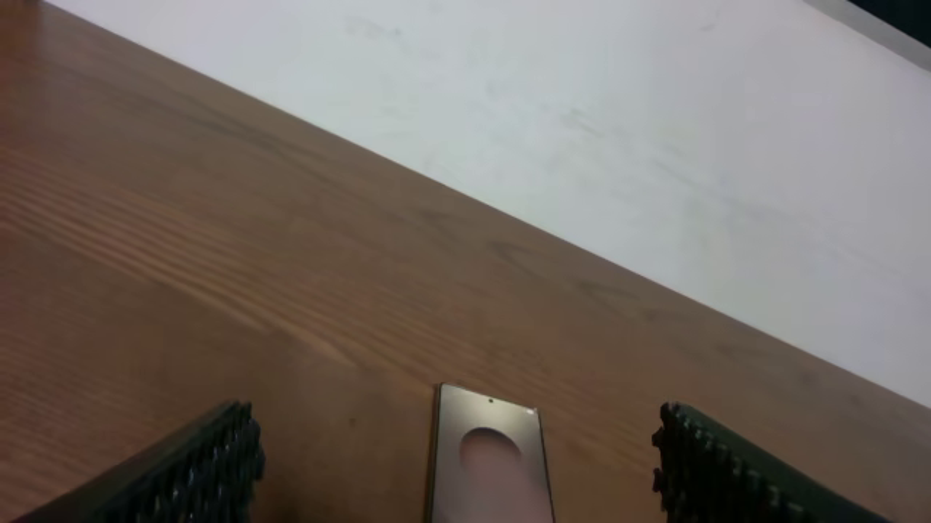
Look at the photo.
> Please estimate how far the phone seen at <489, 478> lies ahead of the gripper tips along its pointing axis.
0.129 m
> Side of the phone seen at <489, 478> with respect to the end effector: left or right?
right
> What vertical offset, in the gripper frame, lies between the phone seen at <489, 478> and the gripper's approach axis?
0.172 m down
